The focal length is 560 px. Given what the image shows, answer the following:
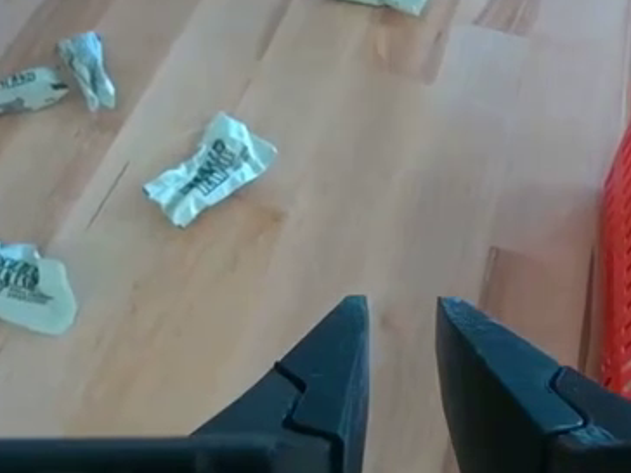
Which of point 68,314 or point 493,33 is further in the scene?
point 493,33

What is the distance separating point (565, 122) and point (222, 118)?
0.17m

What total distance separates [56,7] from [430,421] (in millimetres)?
277

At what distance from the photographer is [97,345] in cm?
22.3

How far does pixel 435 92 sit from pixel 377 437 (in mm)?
165

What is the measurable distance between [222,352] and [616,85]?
9.14 inches

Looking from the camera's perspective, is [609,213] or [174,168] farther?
[174,168]

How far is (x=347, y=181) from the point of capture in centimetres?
25.4

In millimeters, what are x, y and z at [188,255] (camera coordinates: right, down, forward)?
(-52, 8, 239)

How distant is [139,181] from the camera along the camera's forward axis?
0.838ft

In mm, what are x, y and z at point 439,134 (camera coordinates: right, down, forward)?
(59, -49, 264)

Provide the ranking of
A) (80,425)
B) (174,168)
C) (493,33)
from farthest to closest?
(493,33), (174,168), (80,425)

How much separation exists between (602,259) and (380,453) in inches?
4.91

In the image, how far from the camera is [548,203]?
0.808ft

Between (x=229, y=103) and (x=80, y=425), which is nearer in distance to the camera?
(x=80, y=425)

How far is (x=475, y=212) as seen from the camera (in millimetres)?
245

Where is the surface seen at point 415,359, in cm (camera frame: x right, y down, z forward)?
(3.9, 4.8, 21.7)

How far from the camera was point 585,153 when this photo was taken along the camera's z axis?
25.8cm

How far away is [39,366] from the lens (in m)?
0.22

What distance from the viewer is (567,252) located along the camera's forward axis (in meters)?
0.23

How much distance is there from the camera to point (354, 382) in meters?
0.07

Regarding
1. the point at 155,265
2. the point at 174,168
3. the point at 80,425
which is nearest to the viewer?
the point at 80,425

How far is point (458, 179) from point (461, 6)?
11.3 centimetres
